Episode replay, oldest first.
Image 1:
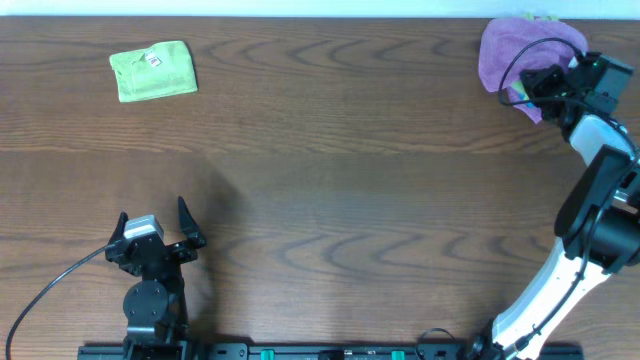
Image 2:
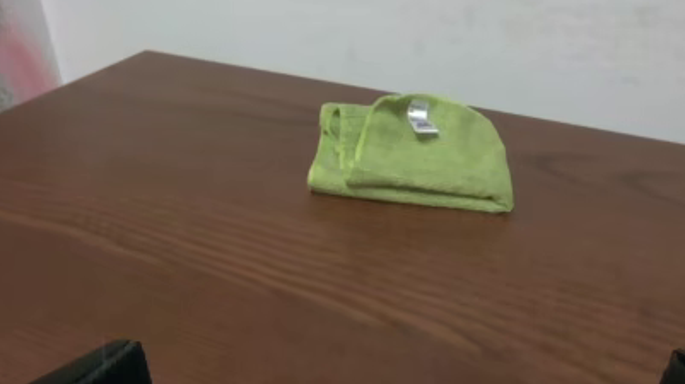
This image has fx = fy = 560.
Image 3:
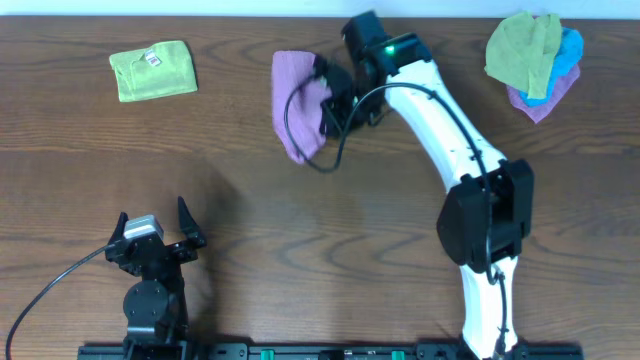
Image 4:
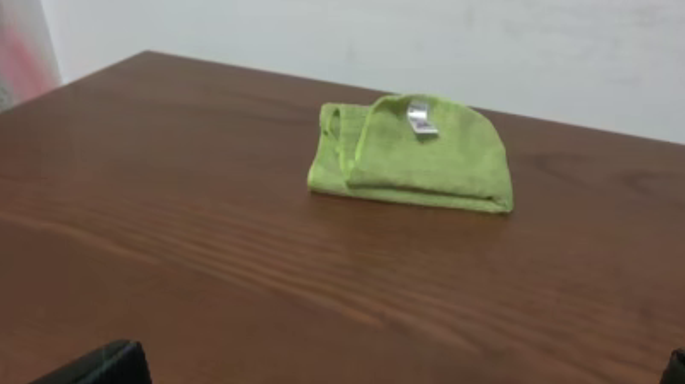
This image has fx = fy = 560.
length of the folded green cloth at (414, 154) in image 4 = 16.3 centimetres.
